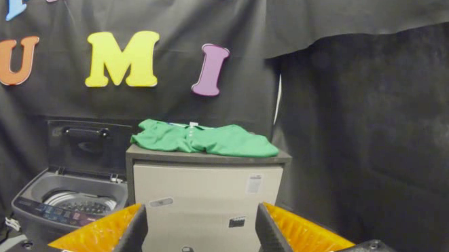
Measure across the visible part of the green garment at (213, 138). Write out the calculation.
True size ≈ 34.2 cm
Endpoints: (135, 134), (270, 142)
Size in the image = √((270 - 135)² + (142 - 134)²) = 135 px
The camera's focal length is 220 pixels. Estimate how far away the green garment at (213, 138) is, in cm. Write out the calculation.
Distance from the camera = focal length × true size / size in the image = 220 × 34.2 / 135 = 55.7 cm
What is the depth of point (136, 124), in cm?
105.1
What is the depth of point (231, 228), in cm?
53.9
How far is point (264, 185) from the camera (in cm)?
51.5
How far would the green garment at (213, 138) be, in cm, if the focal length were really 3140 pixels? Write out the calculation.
Distance from the camera = focal length × true size / size in the image = 3140 × 34.2 / 135 = 795.5 cm
